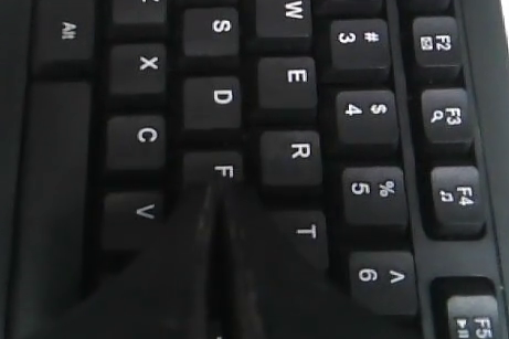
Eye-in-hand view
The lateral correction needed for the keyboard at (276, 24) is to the right.
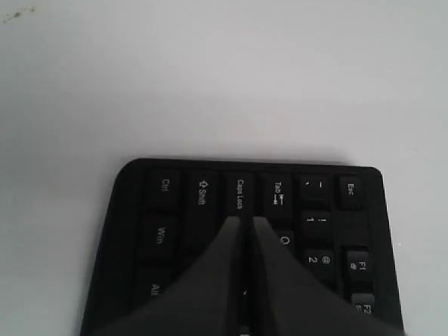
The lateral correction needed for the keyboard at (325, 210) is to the right.
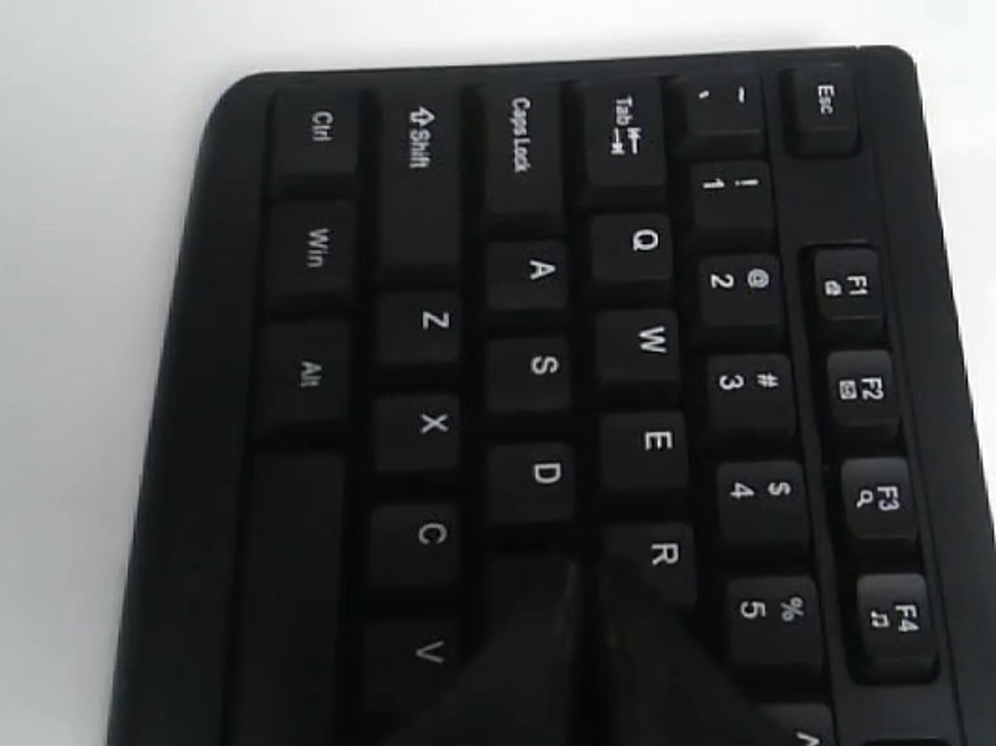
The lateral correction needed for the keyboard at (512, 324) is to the left.
